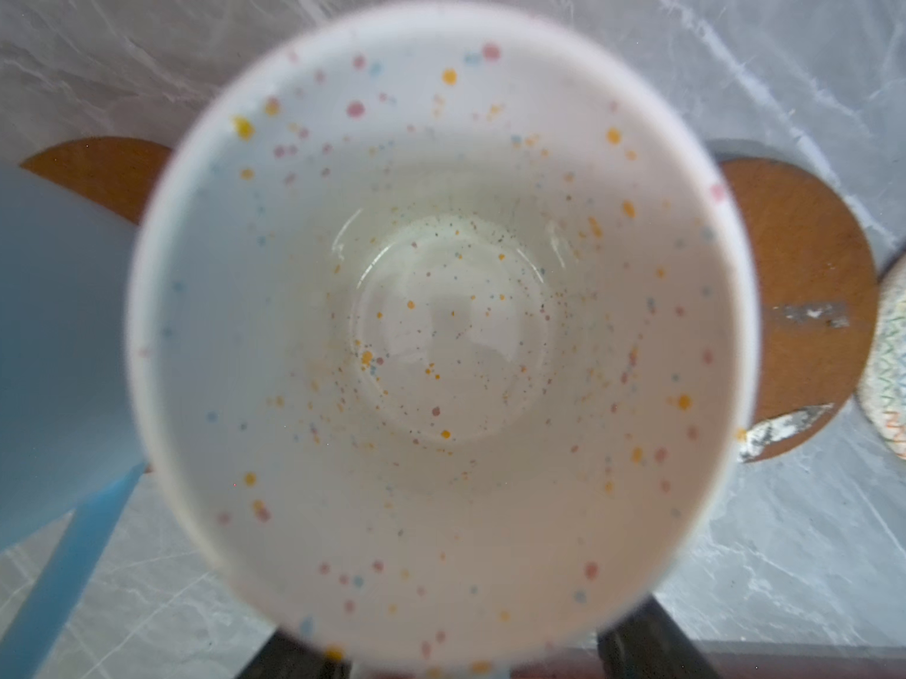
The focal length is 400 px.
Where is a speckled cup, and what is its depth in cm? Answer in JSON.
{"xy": [442, 322], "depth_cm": 14.1}
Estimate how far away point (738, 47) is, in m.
0.156
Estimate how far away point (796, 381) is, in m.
0.156
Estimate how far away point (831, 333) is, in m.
0.156
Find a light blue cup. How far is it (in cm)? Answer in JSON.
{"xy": [34, 450], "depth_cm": 6.7}
